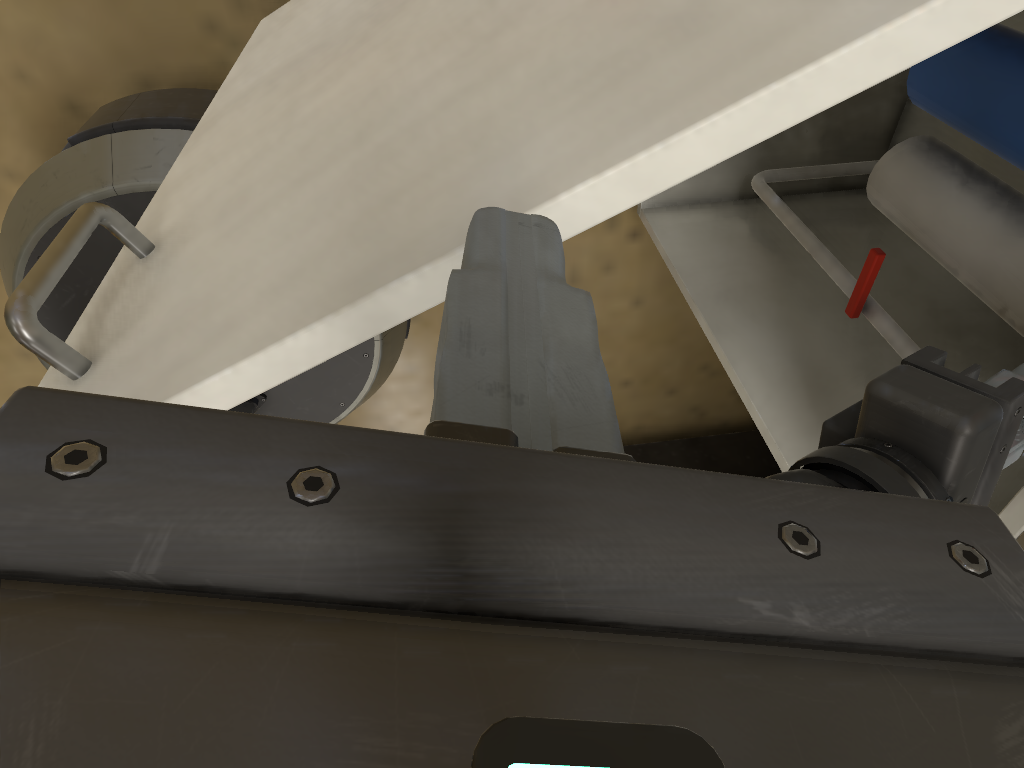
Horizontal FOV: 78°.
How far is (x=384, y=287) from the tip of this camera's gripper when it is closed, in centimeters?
8.6

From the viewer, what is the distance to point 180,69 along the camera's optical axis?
889 millimetres

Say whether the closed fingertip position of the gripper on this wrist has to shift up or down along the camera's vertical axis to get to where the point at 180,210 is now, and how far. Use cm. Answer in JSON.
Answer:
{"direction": "up", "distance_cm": 8.2}

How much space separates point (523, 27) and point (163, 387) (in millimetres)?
251

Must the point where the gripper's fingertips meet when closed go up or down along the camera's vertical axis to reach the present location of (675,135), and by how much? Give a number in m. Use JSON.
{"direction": "up", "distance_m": 0.046}

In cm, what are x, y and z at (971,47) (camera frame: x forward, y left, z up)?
(65.1, -47.5, 34.8)

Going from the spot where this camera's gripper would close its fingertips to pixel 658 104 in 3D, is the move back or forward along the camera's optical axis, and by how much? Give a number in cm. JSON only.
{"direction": "forward", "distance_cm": 6.5}

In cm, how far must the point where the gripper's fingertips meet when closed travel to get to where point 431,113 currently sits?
19.6

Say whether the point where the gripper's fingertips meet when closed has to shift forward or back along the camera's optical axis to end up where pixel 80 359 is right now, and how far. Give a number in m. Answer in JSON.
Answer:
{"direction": "forward", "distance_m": 0.154}

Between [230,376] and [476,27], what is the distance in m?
0.258

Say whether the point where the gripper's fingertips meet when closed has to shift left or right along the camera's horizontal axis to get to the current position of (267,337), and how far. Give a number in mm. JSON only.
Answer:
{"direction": "left", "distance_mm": 92}

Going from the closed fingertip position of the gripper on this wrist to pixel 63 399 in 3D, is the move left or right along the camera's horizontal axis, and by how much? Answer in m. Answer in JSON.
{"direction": "left", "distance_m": 0.043}

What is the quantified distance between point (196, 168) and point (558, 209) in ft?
1.231

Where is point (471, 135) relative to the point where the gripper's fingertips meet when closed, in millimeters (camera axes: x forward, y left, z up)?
(122, 17, 75)

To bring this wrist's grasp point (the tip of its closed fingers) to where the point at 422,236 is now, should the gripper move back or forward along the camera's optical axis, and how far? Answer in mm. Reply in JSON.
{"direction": "forward", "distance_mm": 84}

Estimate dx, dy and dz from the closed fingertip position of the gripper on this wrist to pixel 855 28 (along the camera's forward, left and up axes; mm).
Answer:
(40, -104, 75)

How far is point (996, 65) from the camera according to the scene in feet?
2.036

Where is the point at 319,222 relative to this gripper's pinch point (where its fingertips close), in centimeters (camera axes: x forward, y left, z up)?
(13.9, 8.8, 4.2)

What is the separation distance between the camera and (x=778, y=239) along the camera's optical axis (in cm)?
102.5

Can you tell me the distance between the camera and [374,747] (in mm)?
44
